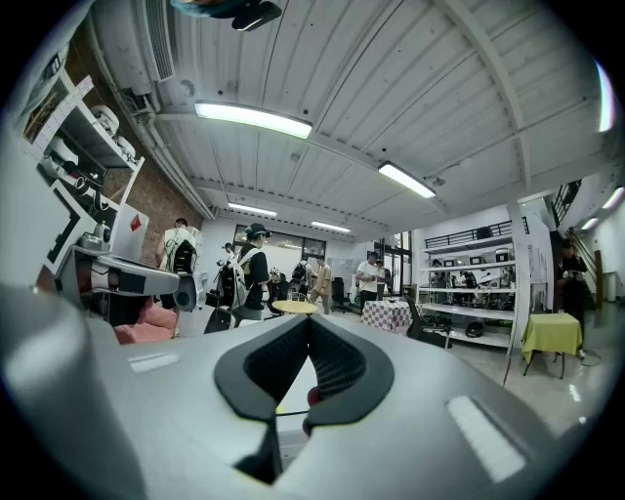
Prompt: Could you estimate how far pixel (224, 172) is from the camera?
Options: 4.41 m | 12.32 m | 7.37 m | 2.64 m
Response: 2.64 m

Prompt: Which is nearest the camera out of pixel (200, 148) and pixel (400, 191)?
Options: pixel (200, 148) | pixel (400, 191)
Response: pixel (200, 148)

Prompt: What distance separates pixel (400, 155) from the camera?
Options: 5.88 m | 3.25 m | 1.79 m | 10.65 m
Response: 1.79 m

